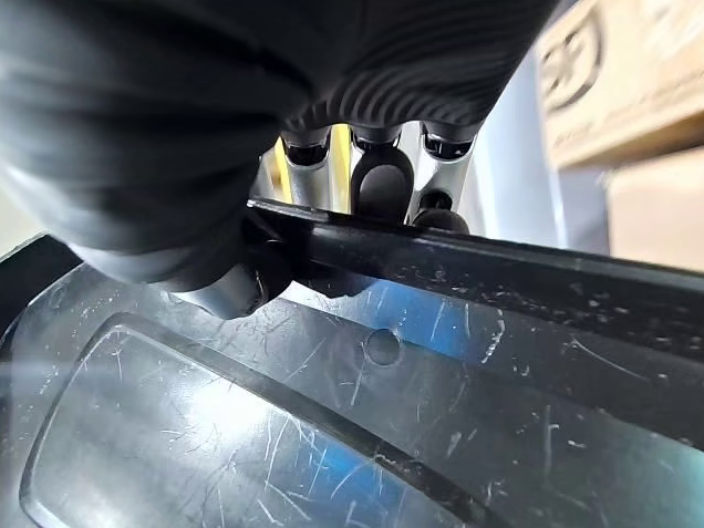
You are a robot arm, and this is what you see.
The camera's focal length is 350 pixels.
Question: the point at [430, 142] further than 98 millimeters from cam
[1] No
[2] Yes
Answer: 2

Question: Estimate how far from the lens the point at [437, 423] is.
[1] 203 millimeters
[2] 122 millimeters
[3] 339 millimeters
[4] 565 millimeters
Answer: 2

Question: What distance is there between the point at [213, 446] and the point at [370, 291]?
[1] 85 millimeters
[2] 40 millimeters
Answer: 1

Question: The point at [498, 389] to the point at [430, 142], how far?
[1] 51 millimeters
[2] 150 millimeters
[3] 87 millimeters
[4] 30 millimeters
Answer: 3

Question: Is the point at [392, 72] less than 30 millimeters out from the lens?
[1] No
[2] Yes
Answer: 1

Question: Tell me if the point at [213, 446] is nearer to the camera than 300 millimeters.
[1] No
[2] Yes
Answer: 2

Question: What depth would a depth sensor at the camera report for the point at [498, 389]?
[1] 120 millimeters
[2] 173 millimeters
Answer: 1

